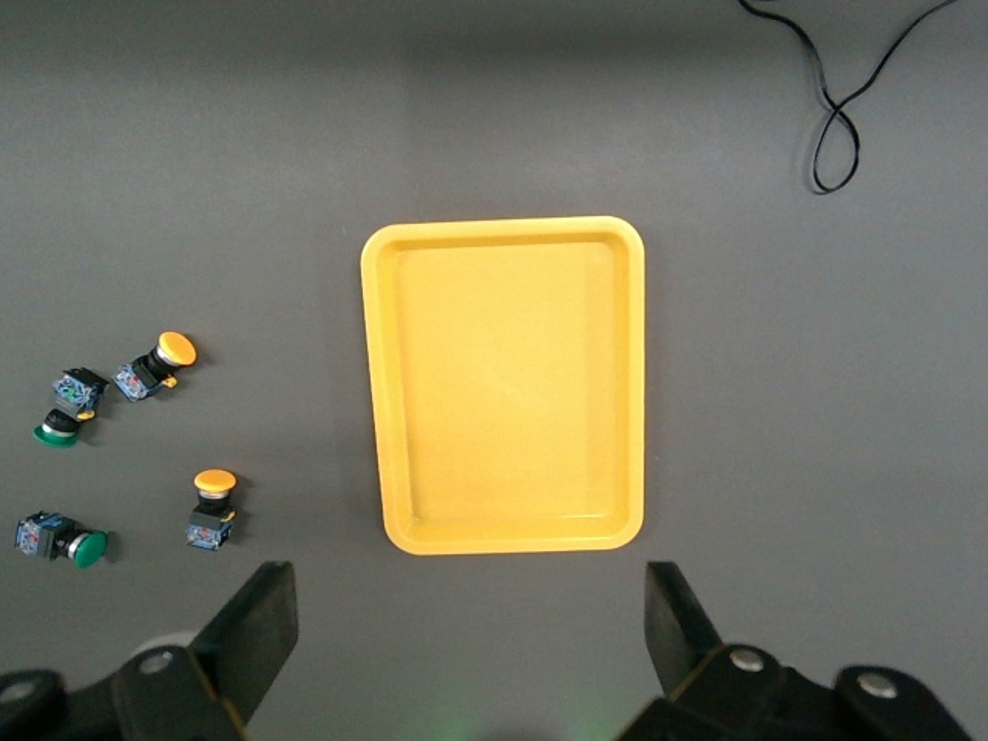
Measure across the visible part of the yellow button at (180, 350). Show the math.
True size ≈ 4.0 cm
Edge pixels: (163, 333), (192, 363)
Apparent size = √((192 - 163)² + (363 - 333)²) = 42 px
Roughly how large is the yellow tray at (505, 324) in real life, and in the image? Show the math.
True size ≈ 33.3 cm
Edge pixels: (500, 222), (514, 552)
Apparent size = √((514 - 500)² + (552 - 222)²) = 330 px
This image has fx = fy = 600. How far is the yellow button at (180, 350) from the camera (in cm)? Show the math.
Distance = focal length · true size / apparent size = 600 · 4.0 / 42 = 57.1 cm
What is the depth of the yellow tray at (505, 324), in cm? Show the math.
Distance = focal length · true size / apparent size = 600 · 33.3 / 330 = 60.5 cm
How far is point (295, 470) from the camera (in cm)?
63.7
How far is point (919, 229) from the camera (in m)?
0.570
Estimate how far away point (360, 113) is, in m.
0.562
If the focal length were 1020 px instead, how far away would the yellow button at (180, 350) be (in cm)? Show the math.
Distance = focal length · true size / apparent size = 1020 · 4.0 / 42 = 97.1 cm
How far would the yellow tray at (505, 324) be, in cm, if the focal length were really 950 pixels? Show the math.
Distance = focal length · true size / apparent size = 950 · 33.3 / 330 = 95.9 cm
